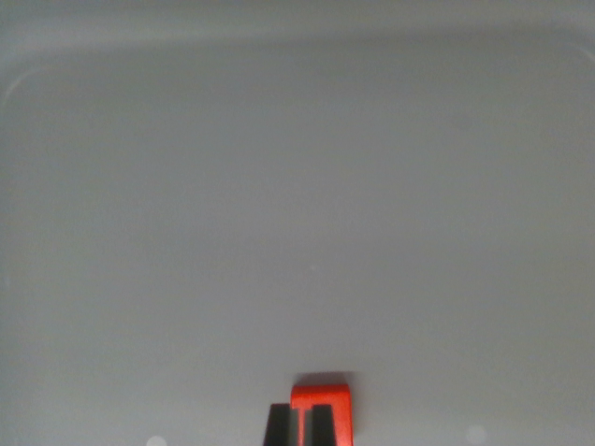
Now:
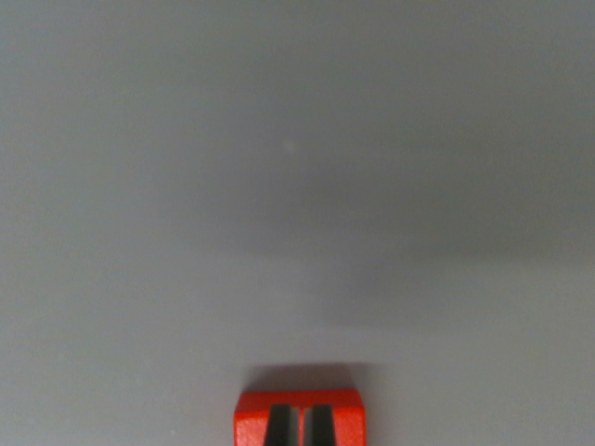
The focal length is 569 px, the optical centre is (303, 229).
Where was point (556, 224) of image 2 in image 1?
[441, 303]
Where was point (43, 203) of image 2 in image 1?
[198, 298]
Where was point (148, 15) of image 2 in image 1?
[245, 209]
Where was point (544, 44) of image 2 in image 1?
[432, 217]
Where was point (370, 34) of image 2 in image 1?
[349, 214]
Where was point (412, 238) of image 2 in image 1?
[372, 311]
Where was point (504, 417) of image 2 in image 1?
[420, 397]
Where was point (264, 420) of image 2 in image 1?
[304, 398]
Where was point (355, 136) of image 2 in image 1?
[343, 263]
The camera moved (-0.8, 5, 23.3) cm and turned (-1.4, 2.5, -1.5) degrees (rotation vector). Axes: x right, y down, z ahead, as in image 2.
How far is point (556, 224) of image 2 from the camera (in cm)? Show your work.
In image 1: (441, 303)
Lens distortion: small
Corrected for the turn = (441, 303) rotated by (1.4, -2.5, 1.5) degrees = (413, 291)
Parallax in x = 413 - 556 = -143 px
Pixels from centre = 413 - 303 = 110 px
Depth = (focal length * move right - pixels from centre * move ahead) / parallax = (569 * (-0.8) - 110 * 23.3) / (-143) = (-455.2 - 2563) / (-143) = -3018.2 / (-143) = 21.1 cm
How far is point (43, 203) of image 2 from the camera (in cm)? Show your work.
In image 1: (198, 298)
Lens distortion: small
Corrected for the turn = (198, 298) rotated by (1.4, -2.5, 1.5) degrees = (171, 281)
Parallax in x = 171 - 43 = 128 px
Pixels from centre = 171 - 303 = -132 px
Depth = (focal length * move right - pixels from centre * move ahead) / parallax = (569 * (-0.8) - (-132) * 23.3) / 128 = (-455.2 - (-3075.6)) / 128 = 2620.4 / 128 = 20.5 cm
